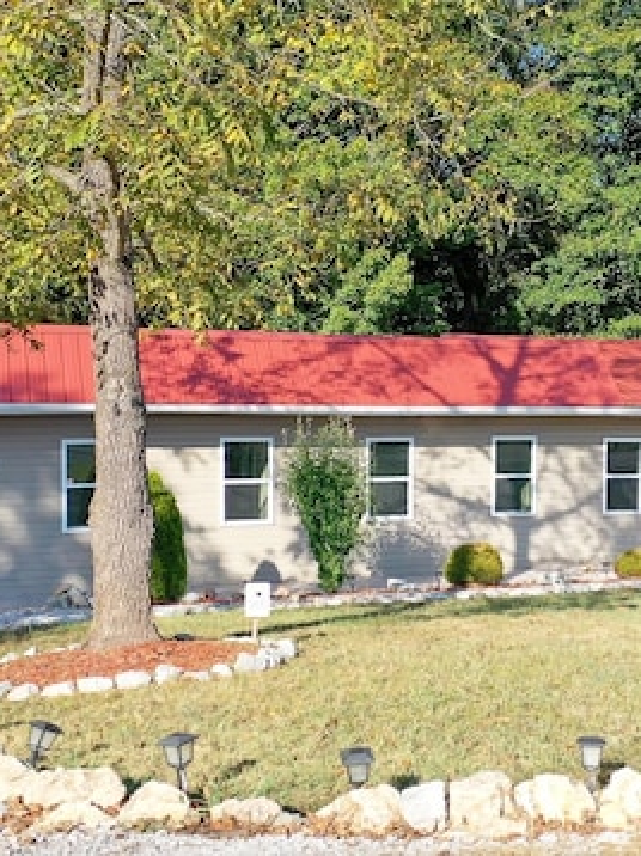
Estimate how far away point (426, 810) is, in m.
5.996
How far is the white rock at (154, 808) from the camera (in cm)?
606.6
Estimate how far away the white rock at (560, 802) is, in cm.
609.8
